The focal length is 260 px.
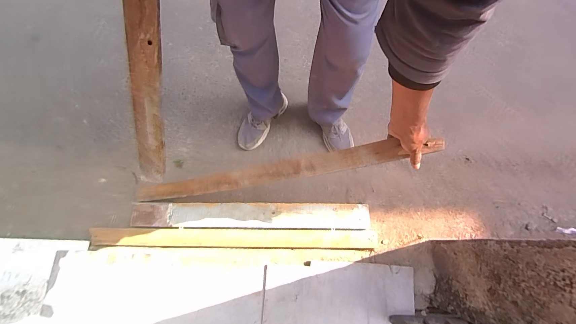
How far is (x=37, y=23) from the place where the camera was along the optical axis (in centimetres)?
125.6

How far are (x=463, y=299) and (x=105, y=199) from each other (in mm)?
1309

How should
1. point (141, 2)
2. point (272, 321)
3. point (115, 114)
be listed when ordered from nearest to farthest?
1. point (141, 2)
2. point (272, 321)
3. point (115, 114)

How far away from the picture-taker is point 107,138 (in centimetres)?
106.4

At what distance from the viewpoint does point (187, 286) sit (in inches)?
35.64

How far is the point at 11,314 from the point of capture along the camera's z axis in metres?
0.877

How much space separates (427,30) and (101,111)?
1278 mm

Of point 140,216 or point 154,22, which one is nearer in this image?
point 154,22

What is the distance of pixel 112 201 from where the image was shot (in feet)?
3.447

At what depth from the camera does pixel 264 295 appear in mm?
897

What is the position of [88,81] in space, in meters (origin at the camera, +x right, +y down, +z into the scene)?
(-0.908, -0.369, 1.175)

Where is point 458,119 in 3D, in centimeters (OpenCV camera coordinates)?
(72.0, -18.0, 108.8)

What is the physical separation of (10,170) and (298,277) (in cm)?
121.5

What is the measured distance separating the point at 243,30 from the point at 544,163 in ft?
4.164

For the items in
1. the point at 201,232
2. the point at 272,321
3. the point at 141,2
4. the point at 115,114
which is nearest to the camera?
the point at 141,2

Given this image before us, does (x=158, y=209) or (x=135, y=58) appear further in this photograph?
(x=158, y=209)

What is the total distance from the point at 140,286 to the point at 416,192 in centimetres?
109.6

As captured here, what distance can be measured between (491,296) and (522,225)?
0.510 m

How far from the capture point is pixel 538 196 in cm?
101.6

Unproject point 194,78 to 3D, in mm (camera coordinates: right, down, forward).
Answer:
(-423, -380, 1166)

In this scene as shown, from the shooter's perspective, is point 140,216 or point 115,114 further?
point 115,114

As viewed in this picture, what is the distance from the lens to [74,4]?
1337mm

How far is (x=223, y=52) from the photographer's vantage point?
1.203m
